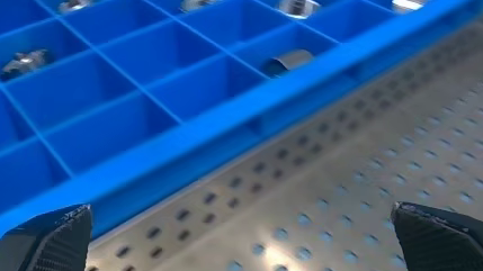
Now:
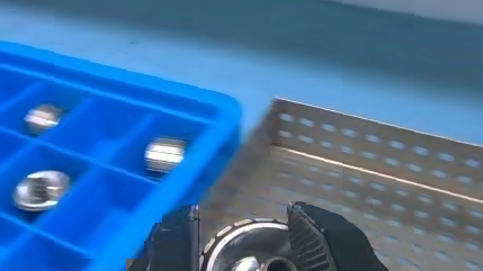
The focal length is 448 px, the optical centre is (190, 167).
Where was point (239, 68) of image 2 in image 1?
out of view
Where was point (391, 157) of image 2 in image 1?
out of view
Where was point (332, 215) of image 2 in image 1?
on the gripper
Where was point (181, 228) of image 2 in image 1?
on the gripper
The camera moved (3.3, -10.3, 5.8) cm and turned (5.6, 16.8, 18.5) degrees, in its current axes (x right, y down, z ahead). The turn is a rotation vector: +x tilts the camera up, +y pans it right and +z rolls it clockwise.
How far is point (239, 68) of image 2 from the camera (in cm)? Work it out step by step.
Same point in image 1: out of view, so can't triangulate
Depth: about 45.2 cm
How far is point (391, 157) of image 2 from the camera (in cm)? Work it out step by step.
Same point in image 1: out of view, so can't triangulate
Depth: about 31.0 cm
